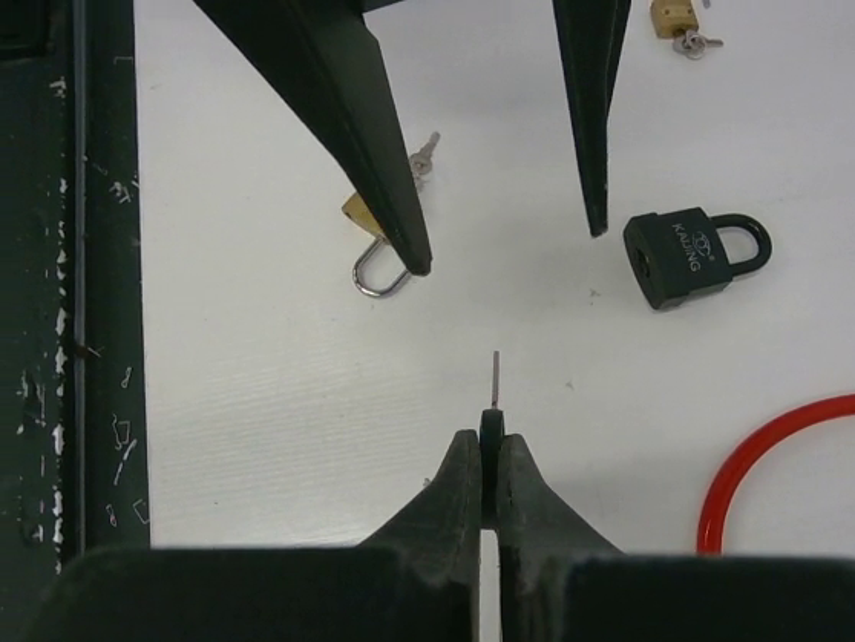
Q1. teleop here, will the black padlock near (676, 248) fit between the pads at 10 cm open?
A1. yep

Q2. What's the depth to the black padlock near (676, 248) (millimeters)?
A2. About 349 mm.

